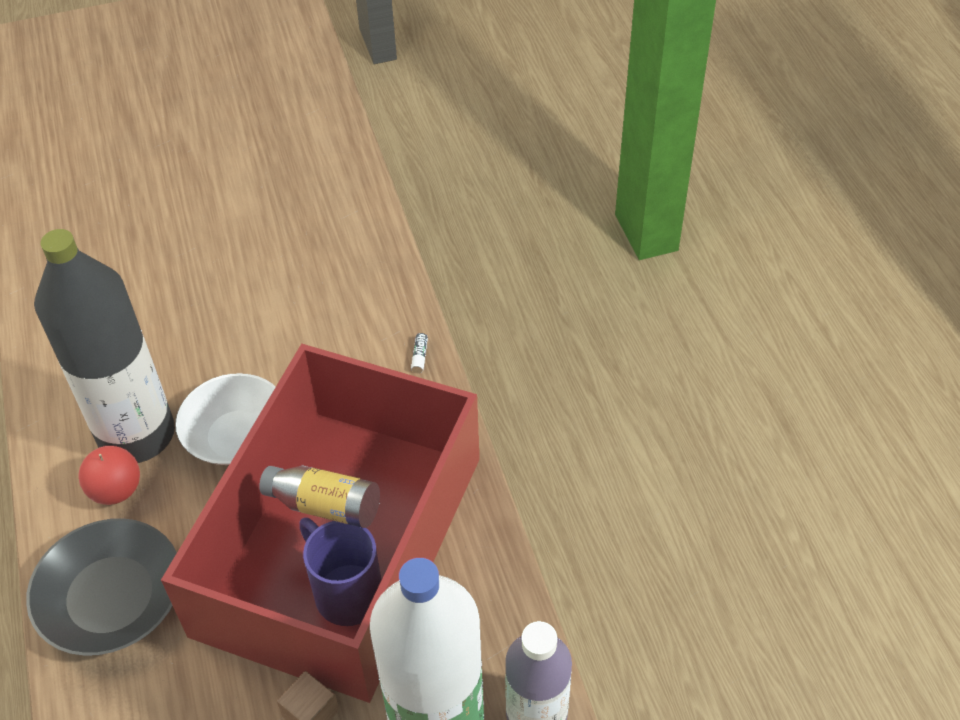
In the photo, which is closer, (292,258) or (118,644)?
(118,644)

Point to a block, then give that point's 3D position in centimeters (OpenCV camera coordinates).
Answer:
(308, 700), at (-16.0, 31.8, 117.3)

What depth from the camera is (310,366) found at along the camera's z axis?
135.1 centimetres

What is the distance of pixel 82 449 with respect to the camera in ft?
4.601

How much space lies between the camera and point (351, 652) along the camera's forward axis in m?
1.129

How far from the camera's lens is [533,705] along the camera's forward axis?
111.7 cm

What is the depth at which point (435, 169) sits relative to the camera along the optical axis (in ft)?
9.091

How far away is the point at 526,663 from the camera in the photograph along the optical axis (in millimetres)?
1088

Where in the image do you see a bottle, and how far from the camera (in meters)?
[323,494], 1.207 meters

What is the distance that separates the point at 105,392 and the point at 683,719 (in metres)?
1.125

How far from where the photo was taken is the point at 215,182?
166.4cm

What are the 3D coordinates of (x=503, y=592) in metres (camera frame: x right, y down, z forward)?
(0.024, 0.237, 1.282)

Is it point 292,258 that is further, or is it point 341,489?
point 292,258

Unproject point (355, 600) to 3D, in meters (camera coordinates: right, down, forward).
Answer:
(-0.121, 0.234, 1.221)

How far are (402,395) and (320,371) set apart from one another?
0.096 meters

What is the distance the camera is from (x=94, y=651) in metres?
1.225

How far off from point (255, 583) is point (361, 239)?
1.624 ft

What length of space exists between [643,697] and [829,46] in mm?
1731

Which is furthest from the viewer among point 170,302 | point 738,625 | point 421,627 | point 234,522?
point 738,625
